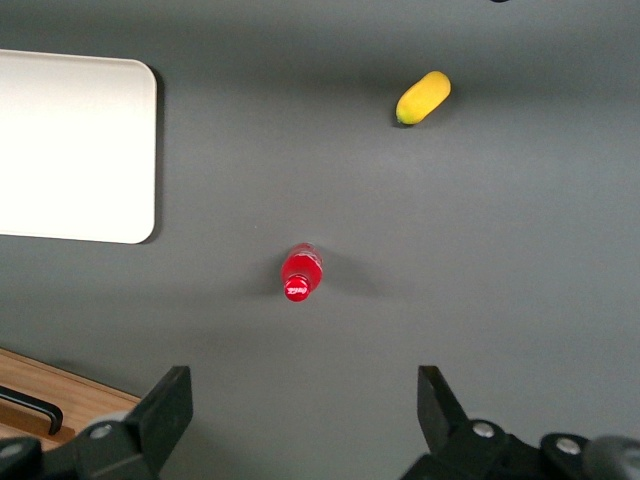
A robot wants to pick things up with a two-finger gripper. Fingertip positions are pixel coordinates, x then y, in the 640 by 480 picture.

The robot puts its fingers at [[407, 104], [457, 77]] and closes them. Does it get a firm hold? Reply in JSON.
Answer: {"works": false, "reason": "finger_hits_object"}

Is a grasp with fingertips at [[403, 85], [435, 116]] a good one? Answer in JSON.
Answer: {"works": true}

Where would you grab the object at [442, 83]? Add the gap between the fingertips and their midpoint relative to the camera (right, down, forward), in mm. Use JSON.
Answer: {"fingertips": [[406, 83], [434, 117]], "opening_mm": 63, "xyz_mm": [137, -201, 550]}

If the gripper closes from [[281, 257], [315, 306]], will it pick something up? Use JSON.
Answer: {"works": true}

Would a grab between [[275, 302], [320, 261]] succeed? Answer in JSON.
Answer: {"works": true}

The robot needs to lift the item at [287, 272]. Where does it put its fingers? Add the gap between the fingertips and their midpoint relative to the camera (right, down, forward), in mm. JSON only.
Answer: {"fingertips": [[282, 257], [314, 307]], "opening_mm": 68, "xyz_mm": [-30, 48, 441]}

